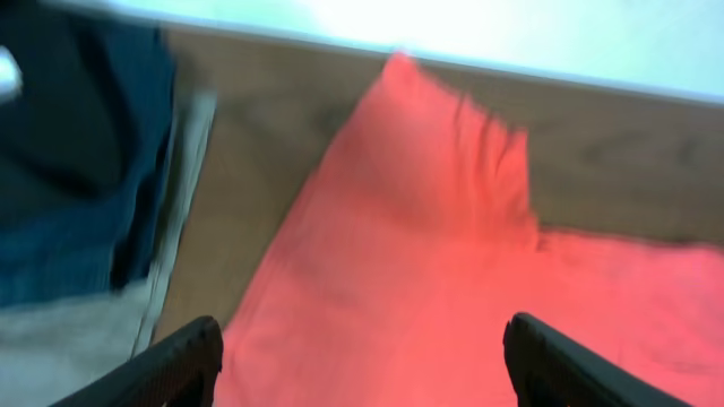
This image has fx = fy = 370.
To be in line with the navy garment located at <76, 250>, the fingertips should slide 8.0 in left.
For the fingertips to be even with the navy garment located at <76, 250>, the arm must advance 5.7 in.
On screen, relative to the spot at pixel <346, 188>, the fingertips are lower.
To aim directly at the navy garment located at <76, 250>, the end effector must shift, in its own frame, down.
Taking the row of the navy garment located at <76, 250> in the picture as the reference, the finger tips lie below it.
